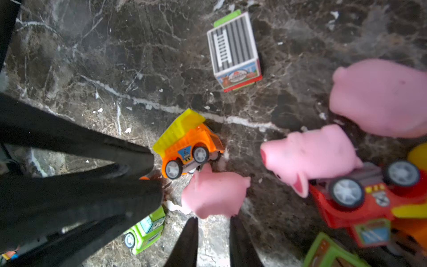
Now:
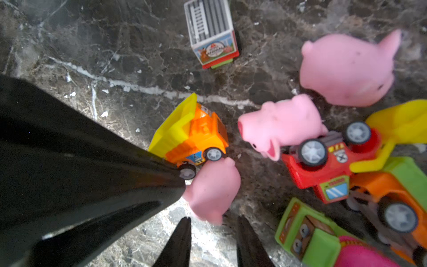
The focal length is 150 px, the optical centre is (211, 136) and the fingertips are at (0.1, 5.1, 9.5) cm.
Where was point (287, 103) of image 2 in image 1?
[317, 134]
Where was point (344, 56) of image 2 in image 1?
[385, 84]
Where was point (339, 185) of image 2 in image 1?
[378, 229]
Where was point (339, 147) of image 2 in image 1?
[378, 188]
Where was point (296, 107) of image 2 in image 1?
[326, 139]
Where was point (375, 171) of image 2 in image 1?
[424, 218]
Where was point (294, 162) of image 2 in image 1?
[324, 199]
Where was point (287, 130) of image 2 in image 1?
[316, 164]
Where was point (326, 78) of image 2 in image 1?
[362, 107]
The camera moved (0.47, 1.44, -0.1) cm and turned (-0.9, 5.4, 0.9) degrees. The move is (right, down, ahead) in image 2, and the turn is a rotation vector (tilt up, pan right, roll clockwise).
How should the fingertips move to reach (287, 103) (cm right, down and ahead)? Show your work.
Same point in image 1: (317, 134)
Lens distortion: small
Without the rotation = (317, 134) rotated by (0.9, -5.4, -0.9) degrees = (297, 130)
Parallax in y = 130 - 103 = 27 px
Pixels from centre = 130 - 136 = -6 px
Depth = (focal length · move down - pixels from centre · move ahead) / parallax = (150 · 1.44 - (-6) · (-0.1)) / 27 = (216 - 0.6) / 27 = 215.4 / 27 = 8.0 cm
Right of the camera = (x - centre x) · depth / focal length = (287 - 211) · 8.0 / 150 = 4.1 cm
Down from the camera = (y - centre y) · depth / focal length = (103 - 136) · 8.0 / 150 = -1.8 cm
Offset = (right, down, depth) - fingertips = (4.1, -1.8, 8.0) - (0.1, 5.1, 9.5) = (4.0, -6.9, -1.5) cm
Between the fingers? no
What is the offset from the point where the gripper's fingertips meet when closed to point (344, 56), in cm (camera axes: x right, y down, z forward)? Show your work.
Same point in image 1: (385, 84)
Lens distortion: small
Without the rotation = (385, 84) rotated by (0.9, -5.4, -0.9) degrees = (355, 84)
Parallax in y = 84 - 56 = 28 px
Pixels from centre = 84 - 136 = -52 px
Depth = (focal length · move down - pixels from centre · move ahead) / parallax = (150 · 1.44 - (-52) · (-0.1)) / 28 = (216 - 5.2) / 28 = 210.8 / 28 = 7.5 cm
Right of the camera ≈ 6.7 cm
Down from the camera ≈ -3.8 cm
Offset = (right, down, depth) - fingertips = (6.7, -3.8, 7.5) - (0.1, 5.1, 9.5) = (6.6, -8.9, -2.0) cm
Between the fingers? no
